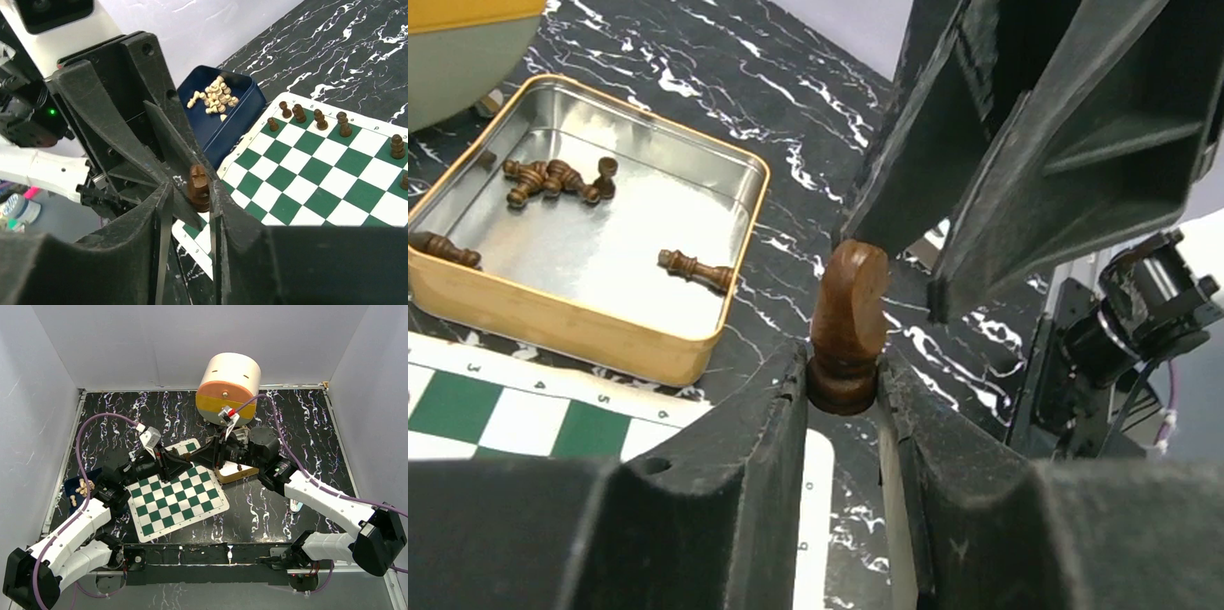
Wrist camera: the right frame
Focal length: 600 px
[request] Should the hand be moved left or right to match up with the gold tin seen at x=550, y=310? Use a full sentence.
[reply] For alignment with the gold tin seen at x=550, y=310, the direction of travel is left.
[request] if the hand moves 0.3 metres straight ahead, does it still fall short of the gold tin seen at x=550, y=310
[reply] No.
